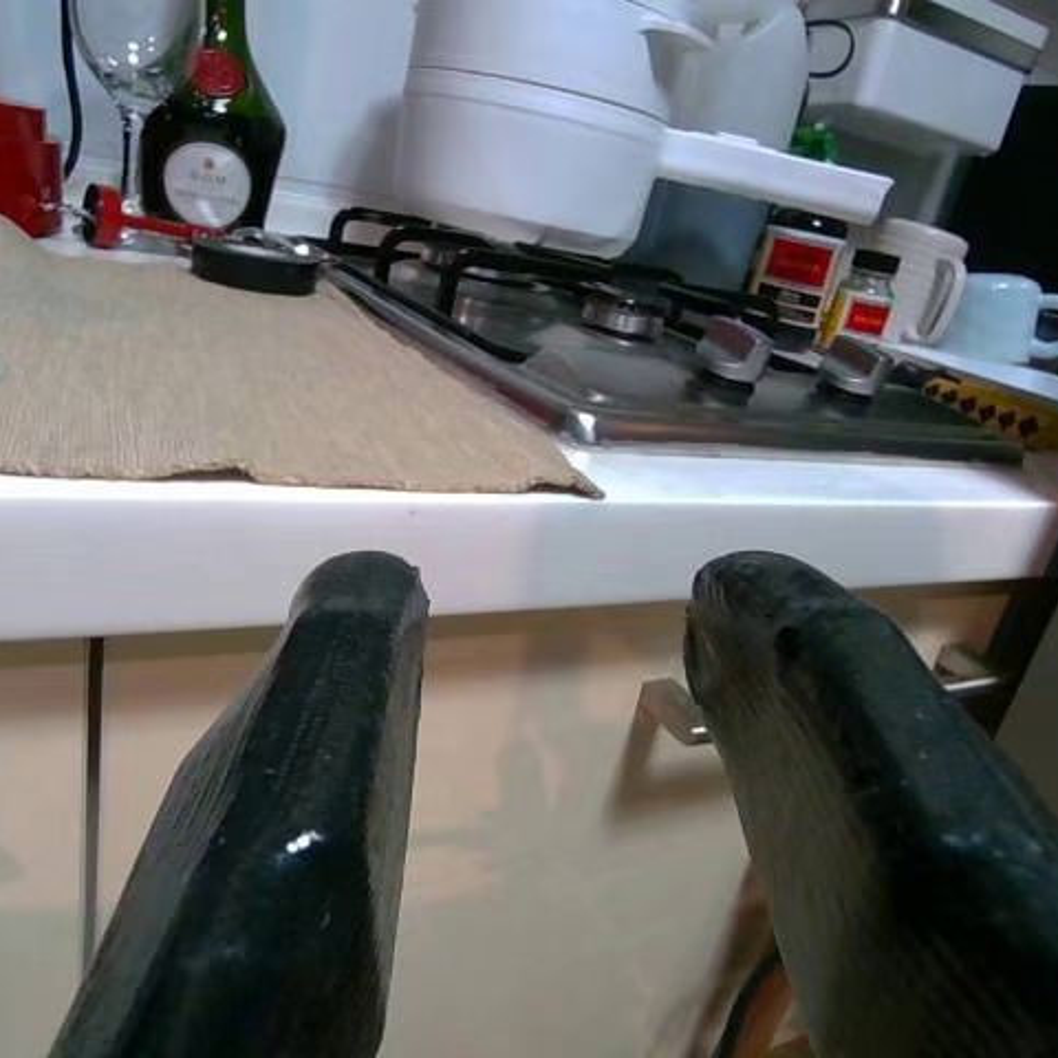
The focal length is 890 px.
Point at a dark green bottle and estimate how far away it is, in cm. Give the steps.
Location: (214, 137)
Edge pixels: (165, 100), (283, 126)
Size in the image = √((283 - 165)² + (126 - 100)²) = 121 px
Real size ≈ 8.3 cm
Distance from the camera = focal length × real size / size in the image = 890 × 8.3 / 121 = 61.0 cm
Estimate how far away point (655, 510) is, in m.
0.277
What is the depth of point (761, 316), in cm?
58.6
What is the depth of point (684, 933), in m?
0.422
